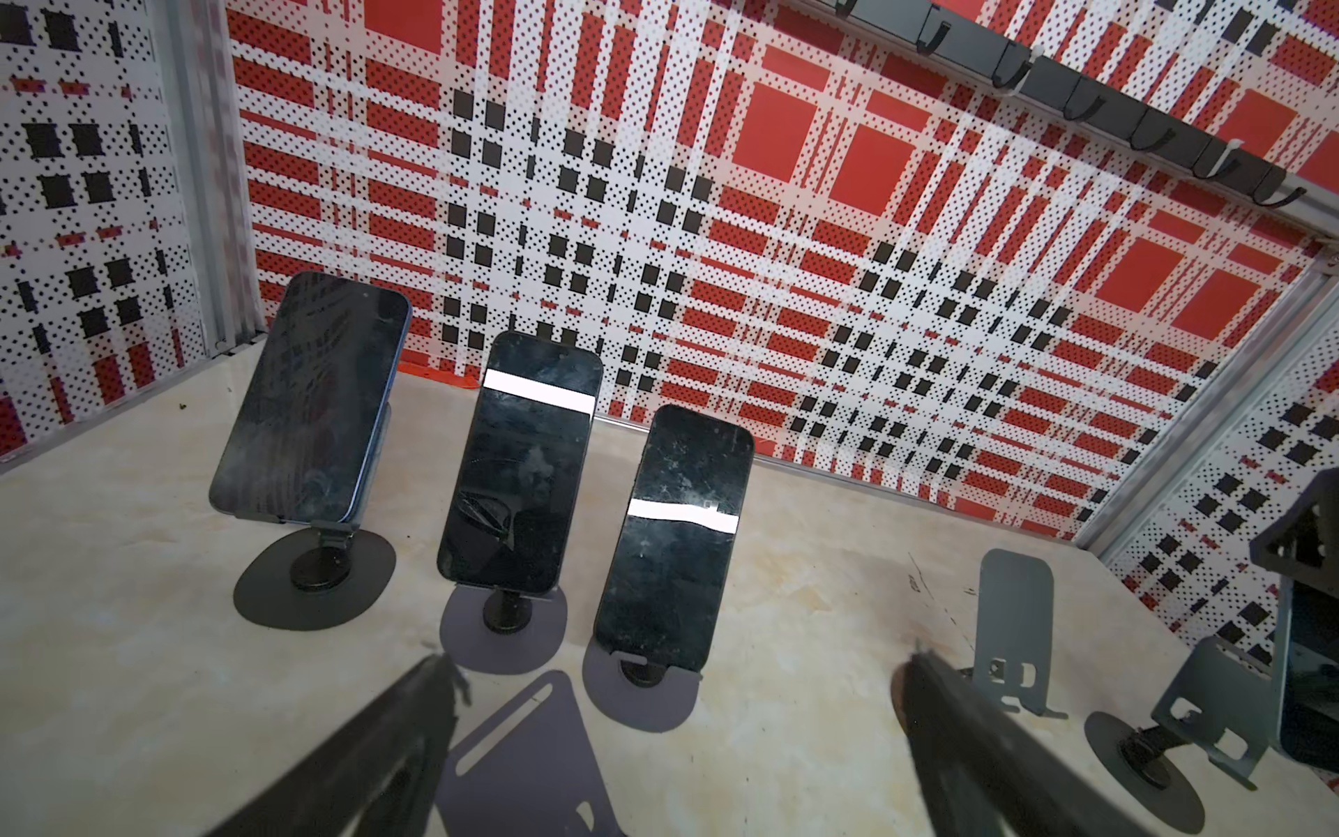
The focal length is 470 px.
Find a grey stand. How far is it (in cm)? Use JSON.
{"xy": [644, 699], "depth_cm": 31.5}
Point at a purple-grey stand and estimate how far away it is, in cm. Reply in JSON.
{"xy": [490, 652], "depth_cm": 31.0}
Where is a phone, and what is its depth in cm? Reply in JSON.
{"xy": [295, 463], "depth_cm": 27.8}
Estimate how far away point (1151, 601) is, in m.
0.663
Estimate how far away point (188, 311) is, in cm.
49.7
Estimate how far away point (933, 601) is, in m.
0.491
